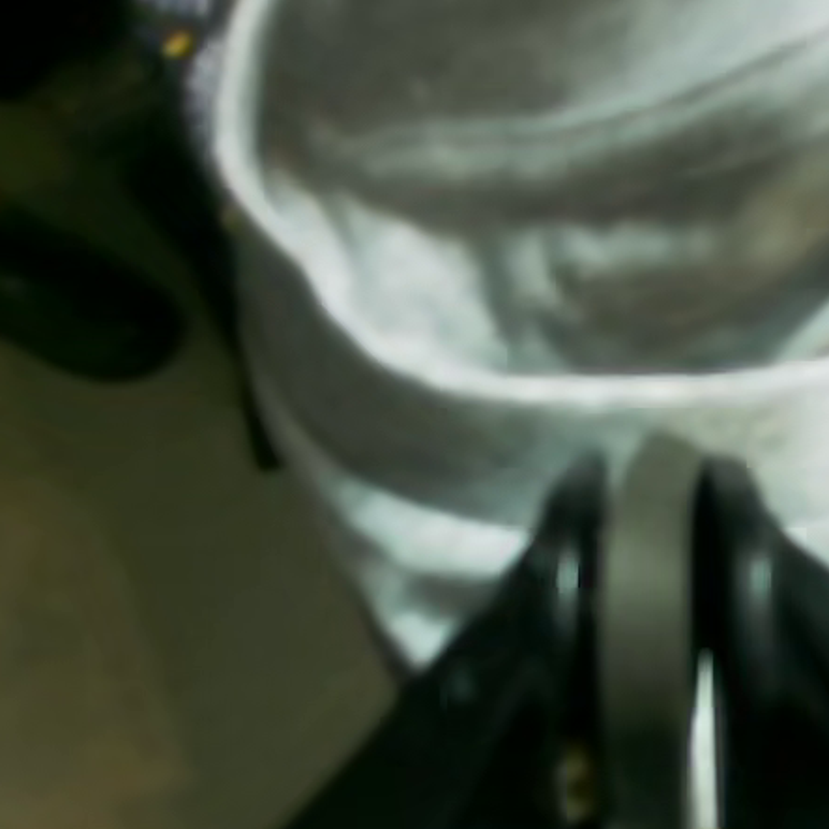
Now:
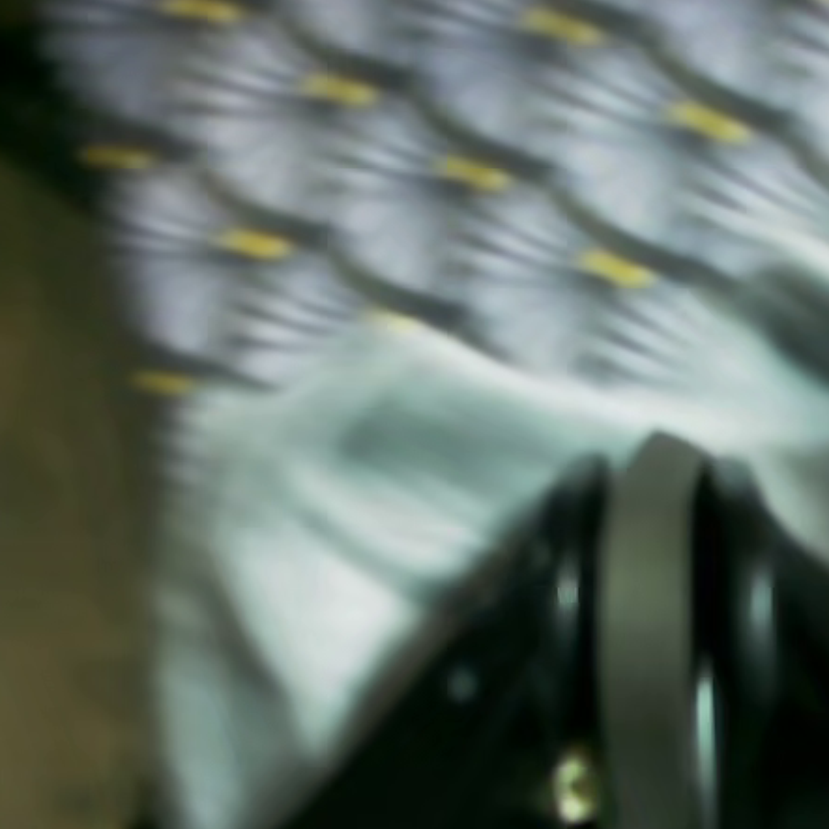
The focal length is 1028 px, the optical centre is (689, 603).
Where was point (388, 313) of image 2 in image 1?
[431, 110]
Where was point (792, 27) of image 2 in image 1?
out of view
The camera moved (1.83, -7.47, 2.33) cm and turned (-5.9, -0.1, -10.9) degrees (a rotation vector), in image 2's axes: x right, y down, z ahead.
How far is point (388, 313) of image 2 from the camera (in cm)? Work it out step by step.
Same point in image 1: (431, 110)
Lens distortion: small
Corrected for the turn = (431, 110) rotated by (5.9, 0.1, 10.9) degrees = (532, -70)
Shift in y = -70 - 313 = -383 px
Pixels from centre = -70 - 603 = -673 px
Depth = (focal length * move down - pixels from centre * move ahead) / shift = (1028 * (-7.47) - (-673) * 2.33) / (-383) = (-7679.16 - (-1568.09)) / (-383) = -6111.07 / (-383) = 16.0 cm
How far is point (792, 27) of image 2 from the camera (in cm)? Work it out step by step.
Same point in image 1: out of view, so can't triangulate
Depth ≈ 15.1 cm
